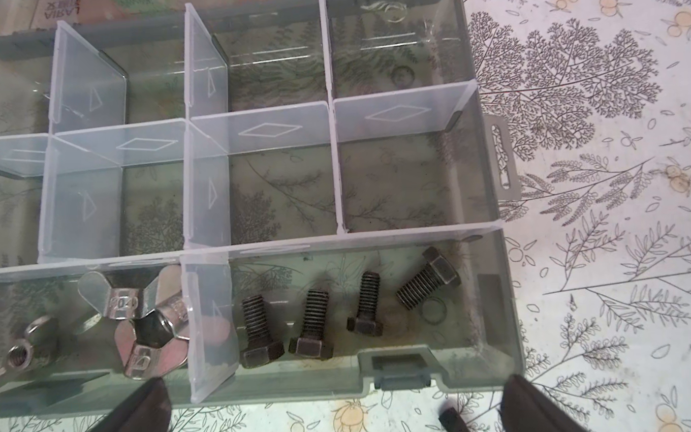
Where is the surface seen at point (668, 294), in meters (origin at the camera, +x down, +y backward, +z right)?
(0.041, -0.202, 0.184)

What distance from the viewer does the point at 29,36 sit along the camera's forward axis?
195 millimetres

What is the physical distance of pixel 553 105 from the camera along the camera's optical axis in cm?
22.3

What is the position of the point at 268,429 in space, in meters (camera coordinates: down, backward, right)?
(0.115, -0.200, -0.045)

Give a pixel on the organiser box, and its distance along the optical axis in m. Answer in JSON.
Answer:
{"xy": [307, 387], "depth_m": 0.162}

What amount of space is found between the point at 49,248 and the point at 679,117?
366mm

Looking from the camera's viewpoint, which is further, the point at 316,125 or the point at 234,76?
the point at 234,76

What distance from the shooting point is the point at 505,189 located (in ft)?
0.702

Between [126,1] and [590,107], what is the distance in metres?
0.336

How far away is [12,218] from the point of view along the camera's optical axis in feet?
0.743

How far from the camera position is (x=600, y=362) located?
7.79 inches

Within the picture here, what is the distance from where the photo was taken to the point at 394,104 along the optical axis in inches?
6.97

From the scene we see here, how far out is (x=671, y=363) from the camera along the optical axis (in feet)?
0.644

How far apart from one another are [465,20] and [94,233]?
0.236 m

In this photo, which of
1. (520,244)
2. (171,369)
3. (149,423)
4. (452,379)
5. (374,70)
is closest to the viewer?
(149,423)

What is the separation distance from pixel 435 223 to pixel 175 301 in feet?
0.515

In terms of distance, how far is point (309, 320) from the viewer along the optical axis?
0.192 m

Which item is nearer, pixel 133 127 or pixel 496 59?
pixel 133 127
